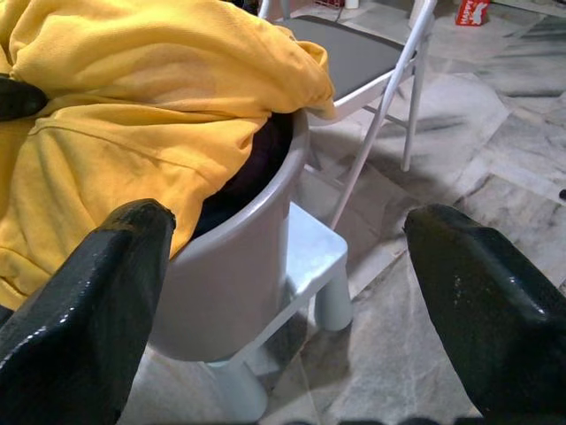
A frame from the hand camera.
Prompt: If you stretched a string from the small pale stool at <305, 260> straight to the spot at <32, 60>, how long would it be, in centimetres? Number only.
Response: 45.8

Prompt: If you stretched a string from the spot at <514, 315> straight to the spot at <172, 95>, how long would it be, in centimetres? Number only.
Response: 24.7

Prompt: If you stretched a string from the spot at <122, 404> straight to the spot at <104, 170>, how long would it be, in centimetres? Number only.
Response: 18.5

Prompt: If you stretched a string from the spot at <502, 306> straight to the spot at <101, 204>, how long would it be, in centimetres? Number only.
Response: 22.2

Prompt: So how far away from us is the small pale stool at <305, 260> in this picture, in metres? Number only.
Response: 0.601

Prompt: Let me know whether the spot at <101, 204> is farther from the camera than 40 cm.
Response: no

